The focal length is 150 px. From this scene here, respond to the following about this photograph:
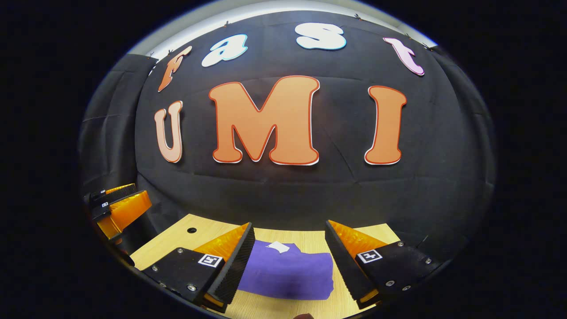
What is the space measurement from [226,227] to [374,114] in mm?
802

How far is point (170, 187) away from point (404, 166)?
105.9 centimetres

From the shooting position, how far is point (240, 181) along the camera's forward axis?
0.49m

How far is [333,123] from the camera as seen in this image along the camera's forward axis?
1.248 ft

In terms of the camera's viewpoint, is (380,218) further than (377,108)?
Yes

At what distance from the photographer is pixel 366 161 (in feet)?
1.35

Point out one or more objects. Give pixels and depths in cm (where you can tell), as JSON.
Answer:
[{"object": "worktop", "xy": [177, 241], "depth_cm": 39.7}, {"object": "purple garment", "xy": [285, 277]}]

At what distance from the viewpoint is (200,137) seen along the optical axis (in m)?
0.45

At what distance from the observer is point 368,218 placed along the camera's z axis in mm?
521

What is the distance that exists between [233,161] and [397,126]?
22.56 inches

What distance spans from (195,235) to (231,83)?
71.9cm

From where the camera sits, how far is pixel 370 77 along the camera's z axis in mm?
314

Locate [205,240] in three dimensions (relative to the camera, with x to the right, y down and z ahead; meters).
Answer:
(-0.344, 0.378, 0.466)

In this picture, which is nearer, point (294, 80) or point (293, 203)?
point (294, 80)

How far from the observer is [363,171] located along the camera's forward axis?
427mm

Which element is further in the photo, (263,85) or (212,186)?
(212,186)

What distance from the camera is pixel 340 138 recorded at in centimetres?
39.4

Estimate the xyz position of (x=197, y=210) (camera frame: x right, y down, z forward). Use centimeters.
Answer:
(-45.1, 27.4, 60.0)
